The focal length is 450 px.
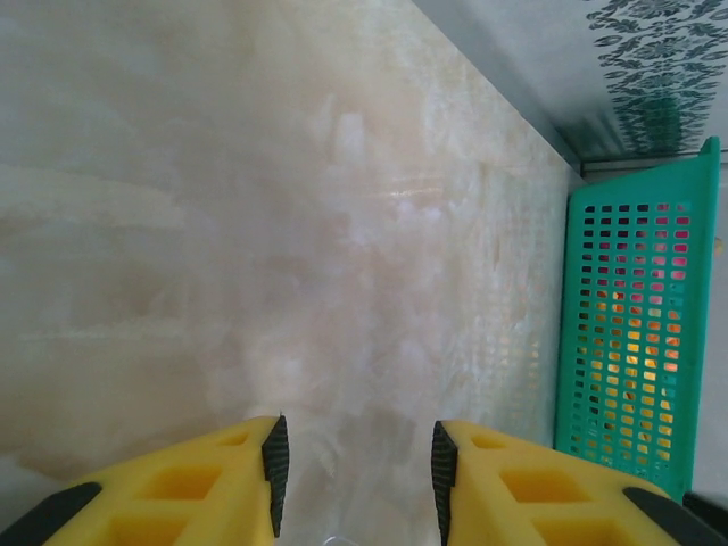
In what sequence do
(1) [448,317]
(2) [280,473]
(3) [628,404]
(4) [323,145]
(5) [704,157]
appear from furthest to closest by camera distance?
(3) [628,404]
(5) [704,157]
(1) [448,317]
(4) [323,145]
(2) [280,473]

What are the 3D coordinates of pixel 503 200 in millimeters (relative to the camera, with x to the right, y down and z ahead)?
(81, -42, 247)

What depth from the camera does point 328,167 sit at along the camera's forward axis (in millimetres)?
118

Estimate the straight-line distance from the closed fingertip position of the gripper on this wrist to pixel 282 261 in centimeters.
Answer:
4.4

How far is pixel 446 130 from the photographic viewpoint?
17.9 cm

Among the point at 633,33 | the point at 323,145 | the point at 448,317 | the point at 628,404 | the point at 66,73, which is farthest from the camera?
the point at 628,404

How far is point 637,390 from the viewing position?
1.224ft

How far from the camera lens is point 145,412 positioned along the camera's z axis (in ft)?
0.260

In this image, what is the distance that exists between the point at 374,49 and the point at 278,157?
0.055 metres

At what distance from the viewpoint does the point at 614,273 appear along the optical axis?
382 mm

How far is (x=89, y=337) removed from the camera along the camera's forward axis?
0.230ft

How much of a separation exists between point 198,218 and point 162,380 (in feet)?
0.101

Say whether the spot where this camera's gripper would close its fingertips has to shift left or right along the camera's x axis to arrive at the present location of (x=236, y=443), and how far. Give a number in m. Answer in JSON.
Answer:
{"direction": "left", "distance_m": 0.023}

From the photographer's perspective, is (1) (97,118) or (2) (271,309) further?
(2) (271,309)

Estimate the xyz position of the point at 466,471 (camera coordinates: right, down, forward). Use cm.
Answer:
(1.8, 3.1, 7.1)

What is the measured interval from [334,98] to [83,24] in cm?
6.3

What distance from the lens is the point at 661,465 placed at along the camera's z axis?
362 mm

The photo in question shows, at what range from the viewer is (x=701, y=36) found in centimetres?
25.9

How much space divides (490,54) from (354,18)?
0.454ft

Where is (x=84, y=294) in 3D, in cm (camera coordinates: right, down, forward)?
(-4.2, 0.3, 6.9)

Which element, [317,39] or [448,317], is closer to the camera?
[317,39]

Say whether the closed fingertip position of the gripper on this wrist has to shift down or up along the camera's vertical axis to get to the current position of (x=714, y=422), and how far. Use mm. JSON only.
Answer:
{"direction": "down", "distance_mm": 147}

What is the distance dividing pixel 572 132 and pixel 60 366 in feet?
1.602

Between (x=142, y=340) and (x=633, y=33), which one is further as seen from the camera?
(x=633, y=33)

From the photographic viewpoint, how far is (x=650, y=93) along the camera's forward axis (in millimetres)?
343

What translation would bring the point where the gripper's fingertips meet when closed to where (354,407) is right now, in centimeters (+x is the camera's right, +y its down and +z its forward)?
(-0.1, 0.6, 4.3)

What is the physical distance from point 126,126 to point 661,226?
399 millimetres
